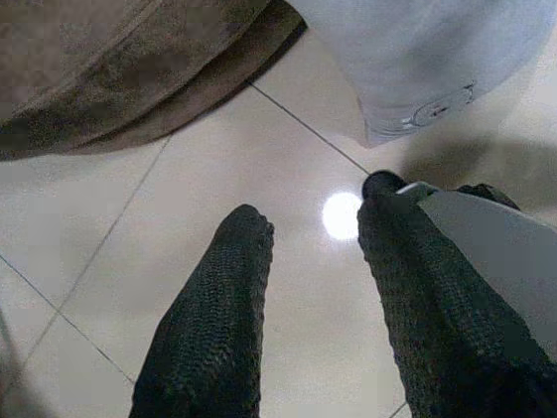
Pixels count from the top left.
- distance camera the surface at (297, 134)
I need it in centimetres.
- roughly 62.4 centimetres
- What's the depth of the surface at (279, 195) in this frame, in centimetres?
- roughly 64.2 centimetres
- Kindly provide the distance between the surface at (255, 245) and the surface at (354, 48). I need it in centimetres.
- roughly 30.3 centimetres
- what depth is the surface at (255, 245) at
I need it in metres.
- roughly 0.083 metres
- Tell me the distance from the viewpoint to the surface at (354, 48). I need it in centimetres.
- roughly 33.9 centimetres
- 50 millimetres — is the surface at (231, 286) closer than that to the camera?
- no
